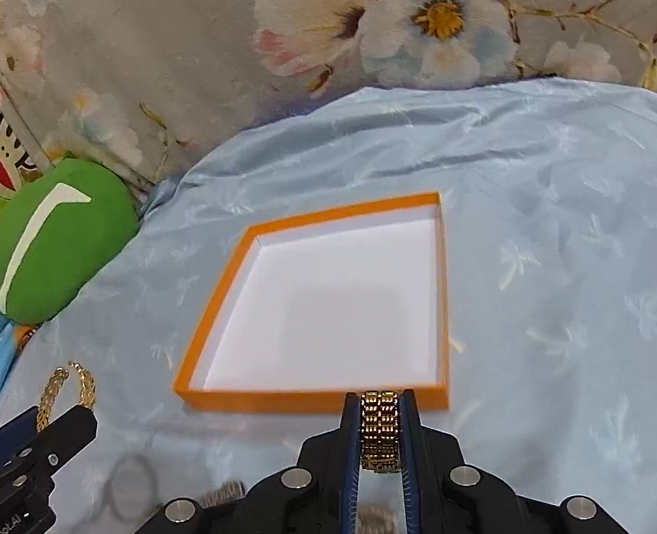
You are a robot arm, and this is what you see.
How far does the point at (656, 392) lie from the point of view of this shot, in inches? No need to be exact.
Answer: About 6 inches from the camera.
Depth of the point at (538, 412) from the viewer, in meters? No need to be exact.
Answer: It's about 0.18 meters away.
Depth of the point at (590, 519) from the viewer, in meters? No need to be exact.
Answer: Roughly 0.05 meters.
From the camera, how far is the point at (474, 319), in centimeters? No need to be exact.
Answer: Roughly 26 centimeters.
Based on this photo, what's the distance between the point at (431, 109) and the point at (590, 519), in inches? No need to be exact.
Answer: About 18 inches, straight-line.
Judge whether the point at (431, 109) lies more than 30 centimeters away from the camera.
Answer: Yep.
